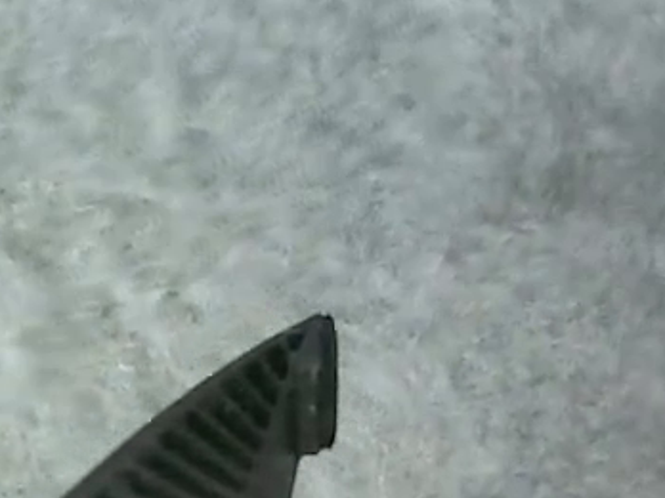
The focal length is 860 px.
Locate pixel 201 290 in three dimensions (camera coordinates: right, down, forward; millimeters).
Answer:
(-29, 9, 199)

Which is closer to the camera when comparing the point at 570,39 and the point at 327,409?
the point at 327,409

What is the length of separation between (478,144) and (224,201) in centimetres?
5.9

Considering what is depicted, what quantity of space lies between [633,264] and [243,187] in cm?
9.4

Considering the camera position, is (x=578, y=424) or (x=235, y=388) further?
(x=578, y=424)

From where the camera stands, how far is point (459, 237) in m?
0.20

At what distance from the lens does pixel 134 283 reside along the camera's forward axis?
0.20m

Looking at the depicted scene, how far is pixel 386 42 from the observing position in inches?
7.57

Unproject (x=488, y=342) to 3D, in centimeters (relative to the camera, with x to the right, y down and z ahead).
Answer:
(3.7, 2.2, 20.3)

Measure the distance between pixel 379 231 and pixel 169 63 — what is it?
0.06 m

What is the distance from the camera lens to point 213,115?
7.61 inches

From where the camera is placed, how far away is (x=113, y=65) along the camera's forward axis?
7.52 inches

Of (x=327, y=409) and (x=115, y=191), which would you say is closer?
(x=327, y=409)

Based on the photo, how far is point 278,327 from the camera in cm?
20.1

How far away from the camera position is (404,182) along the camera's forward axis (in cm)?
19.7

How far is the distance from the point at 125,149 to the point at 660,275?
0.419 feet

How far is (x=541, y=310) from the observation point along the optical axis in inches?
7.97

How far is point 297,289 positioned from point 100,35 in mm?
70

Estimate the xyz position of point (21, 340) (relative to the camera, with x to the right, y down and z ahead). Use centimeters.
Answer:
(-6.8, 2.0, 19.9)

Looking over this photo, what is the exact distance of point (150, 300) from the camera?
199 mm

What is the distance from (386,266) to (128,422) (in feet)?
0.22
